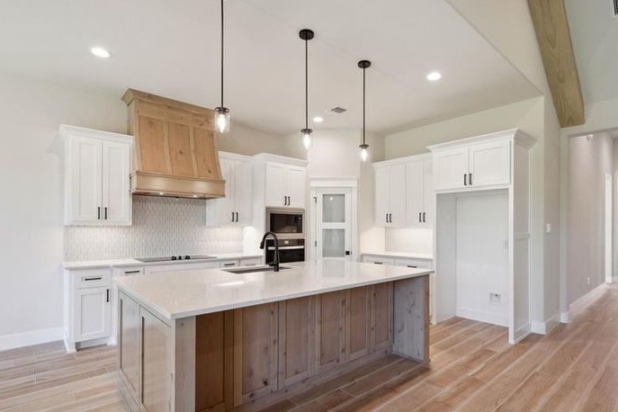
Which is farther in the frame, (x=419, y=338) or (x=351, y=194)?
(x=351, y=194)

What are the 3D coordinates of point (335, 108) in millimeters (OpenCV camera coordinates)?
(394, -1341, 4873)

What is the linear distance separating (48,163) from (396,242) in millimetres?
4946

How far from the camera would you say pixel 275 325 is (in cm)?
251

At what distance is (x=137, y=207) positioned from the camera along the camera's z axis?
4610 millimetres

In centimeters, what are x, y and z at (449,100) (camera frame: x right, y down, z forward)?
(183, -136, 446)

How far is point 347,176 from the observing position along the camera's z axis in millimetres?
5608

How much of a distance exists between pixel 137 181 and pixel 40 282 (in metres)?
1.60

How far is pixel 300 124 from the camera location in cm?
555

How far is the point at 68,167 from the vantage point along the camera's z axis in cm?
396

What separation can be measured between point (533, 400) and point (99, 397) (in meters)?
3.38

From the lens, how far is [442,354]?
3404mm

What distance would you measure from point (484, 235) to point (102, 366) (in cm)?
472

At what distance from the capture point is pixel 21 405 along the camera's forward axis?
2.61 metres

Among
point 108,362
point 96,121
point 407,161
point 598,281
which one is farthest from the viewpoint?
point 598,281

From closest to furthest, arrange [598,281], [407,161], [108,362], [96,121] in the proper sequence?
1. [108,362]
2. [96,121]
3. [407,161]
4. [598,281]

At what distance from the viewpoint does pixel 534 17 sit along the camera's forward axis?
388 centimetres

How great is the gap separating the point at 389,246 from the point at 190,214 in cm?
328

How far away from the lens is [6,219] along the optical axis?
3970 millimetres

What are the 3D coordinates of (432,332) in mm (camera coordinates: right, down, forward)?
(1562, 1599, 4146)

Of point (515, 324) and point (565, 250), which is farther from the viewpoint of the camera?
point (565, 250)

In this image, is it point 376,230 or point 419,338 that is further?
point 376,230

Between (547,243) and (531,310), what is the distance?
2.93ft
